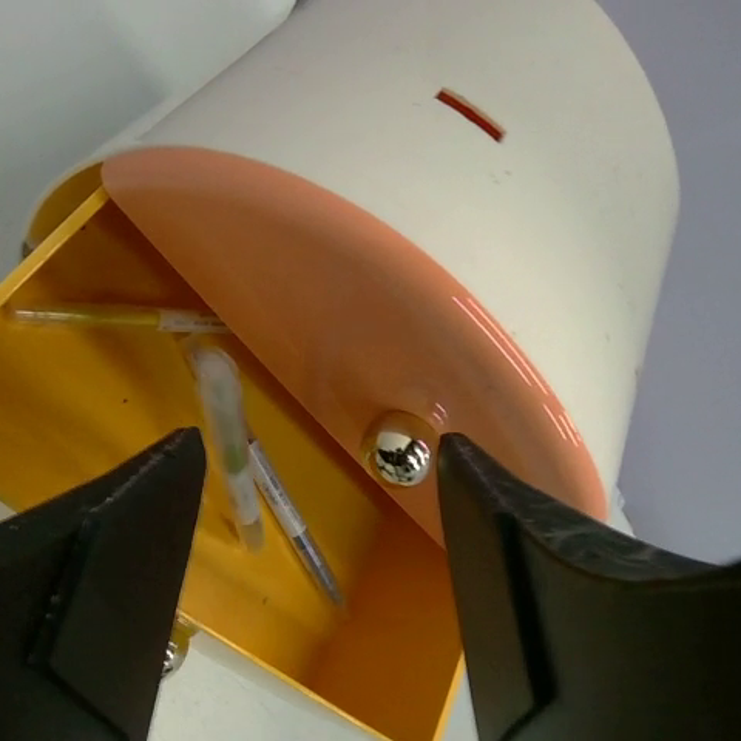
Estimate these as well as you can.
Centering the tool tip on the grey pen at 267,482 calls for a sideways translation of 2.7 centimeters left.
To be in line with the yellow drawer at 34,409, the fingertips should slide 10.4 centimeters left.
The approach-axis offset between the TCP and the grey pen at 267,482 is 5.1 centimeters.
